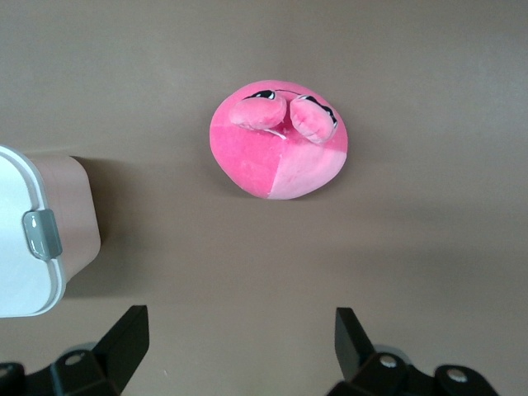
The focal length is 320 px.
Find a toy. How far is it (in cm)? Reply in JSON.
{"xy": [279, 139], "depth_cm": 36.9}
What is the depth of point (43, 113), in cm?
52.3
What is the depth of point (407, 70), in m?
0.462
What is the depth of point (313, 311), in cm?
55.4
